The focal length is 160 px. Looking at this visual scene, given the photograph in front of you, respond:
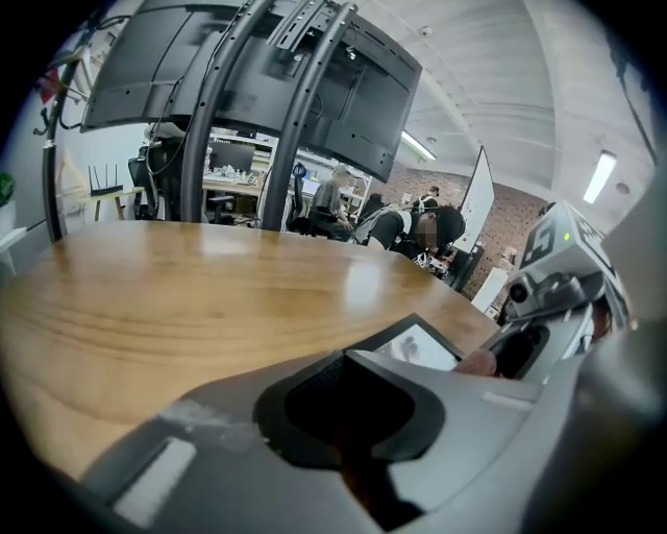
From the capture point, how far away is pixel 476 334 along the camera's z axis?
22.2 cm

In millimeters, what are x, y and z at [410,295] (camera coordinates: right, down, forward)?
(139, 46, 284)

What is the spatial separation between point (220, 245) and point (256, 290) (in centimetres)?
14.0

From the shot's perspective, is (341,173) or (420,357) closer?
(420,357)

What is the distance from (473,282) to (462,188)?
202.1cm

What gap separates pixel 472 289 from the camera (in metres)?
2.58

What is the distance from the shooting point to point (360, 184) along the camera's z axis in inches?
124.41

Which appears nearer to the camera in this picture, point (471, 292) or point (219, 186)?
point (219, 186)

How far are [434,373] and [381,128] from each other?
72.0 centimetres

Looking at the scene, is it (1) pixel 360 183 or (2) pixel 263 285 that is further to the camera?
(1) pixel 360 183

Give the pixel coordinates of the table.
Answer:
(157, 304)

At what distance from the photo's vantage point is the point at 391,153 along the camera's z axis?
0.53m

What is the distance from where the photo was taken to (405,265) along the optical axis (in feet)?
1.53

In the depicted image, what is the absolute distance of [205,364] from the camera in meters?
0.08

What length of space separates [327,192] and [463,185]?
10.265 ft

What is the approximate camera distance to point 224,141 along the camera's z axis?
66.33 inches

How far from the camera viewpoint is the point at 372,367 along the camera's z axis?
82 mm

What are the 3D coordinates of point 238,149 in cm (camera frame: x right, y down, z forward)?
(-137.7, -169.8, 164.5)
